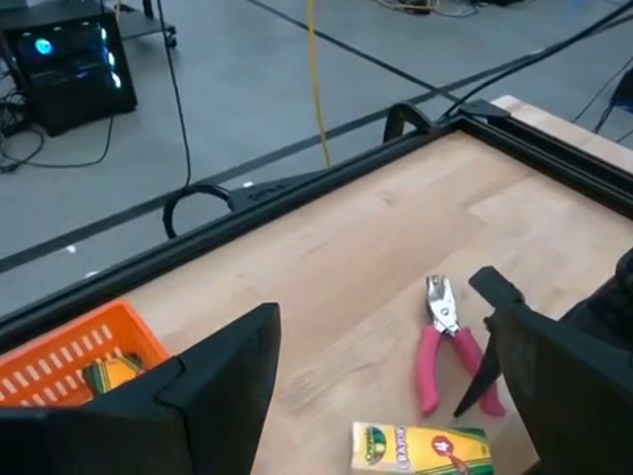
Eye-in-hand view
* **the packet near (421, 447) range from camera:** 1 foot.
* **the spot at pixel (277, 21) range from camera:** 12 feet.
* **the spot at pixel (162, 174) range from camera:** 6 feet.
